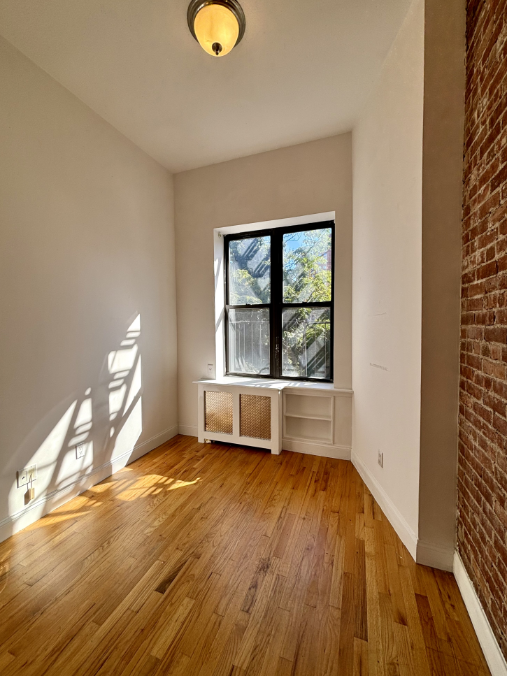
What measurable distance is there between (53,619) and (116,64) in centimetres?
310

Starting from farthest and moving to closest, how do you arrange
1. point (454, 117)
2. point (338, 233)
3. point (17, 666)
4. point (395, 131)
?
point (338, 233) > point (395, 131) > point (454, 117) > point (17, 666)

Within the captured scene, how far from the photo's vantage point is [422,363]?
154 cm

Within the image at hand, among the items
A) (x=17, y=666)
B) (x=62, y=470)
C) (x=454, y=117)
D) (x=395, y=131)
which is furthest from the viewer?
(x=62, y=470)

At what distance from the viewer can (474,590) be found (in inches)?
50.8

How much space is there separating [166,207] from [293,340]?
202 centimetres

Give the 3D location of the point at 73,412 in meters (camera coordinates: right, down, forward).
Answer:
(-1.35, 0.56, 2.18)

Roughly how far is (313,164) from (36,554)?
355 cm

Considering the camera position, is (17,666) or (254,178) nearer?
(17,666)

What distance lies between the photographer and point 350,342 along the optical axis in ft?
8.93

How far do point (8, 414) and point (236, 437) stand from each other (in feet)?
6.18

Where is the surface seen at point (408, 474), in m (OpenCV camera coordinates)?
(0.89, 0.78, 1.68)

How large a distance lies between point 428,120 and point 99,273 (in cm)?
241

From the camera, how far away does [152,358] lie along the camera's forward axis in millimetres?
3008

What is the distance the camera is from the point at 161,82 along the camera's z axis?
2.03 m

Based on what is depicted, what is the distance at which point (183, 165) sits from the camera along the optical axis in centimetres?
313

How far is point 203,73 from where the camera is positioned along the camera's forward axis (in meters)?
1.96

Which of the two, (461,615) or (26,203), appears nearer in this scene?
(461,615)

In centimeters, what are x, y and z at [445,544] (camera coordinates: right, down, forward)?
(100, 108, 154)

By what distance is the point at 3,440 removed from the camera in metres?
1.75

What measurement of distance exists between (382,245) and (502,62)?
97 centimetres

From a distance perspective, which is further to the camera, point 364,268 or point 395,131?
point 364,268

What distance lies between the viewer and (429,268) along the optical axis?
152 cm
